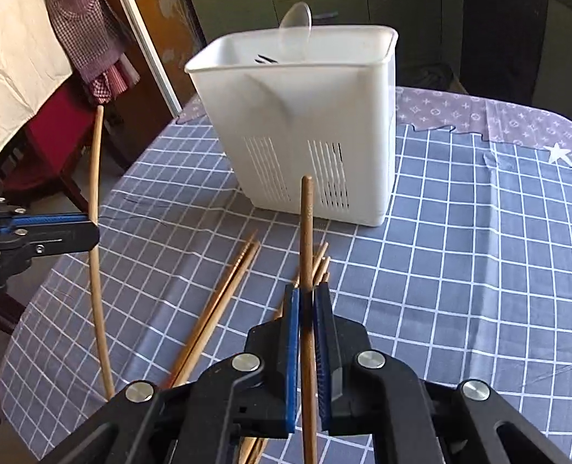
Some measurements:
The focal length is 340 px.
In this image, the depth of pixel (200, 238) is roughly 33 centimeters.
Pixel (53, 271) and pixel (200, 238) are 22 centimeters apart.
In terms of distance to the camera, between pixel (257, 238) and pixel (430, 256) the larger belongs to pixel (257, 238).
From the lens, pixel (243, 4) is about 141 centimeters away.
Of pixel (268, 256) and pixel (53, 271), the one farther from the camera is pixel (53, 271).
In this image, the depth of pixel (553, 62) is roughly 65 centimeters.
